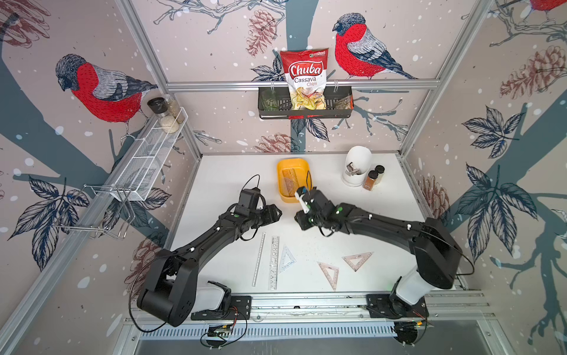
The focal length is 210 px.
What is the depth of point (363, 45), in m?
0.857
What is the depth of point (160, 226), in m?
0.924
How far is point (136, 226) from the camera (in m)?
0.800
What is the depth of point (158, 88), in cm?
92.1
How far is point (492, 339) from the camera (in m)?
0.691
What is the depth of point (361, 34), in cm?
82.8
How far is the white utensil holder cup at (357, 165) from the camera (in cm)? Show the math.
Endpoints: (354, 185), (360, 145)
Real size ≈ 19.9 cm
Size in pixels = √((360 - 354)² + (185 - 145)²) = 40 px
Depth = focal length × real size / size in pixels = 210 × 19.9 / 40 = 104.5 cm
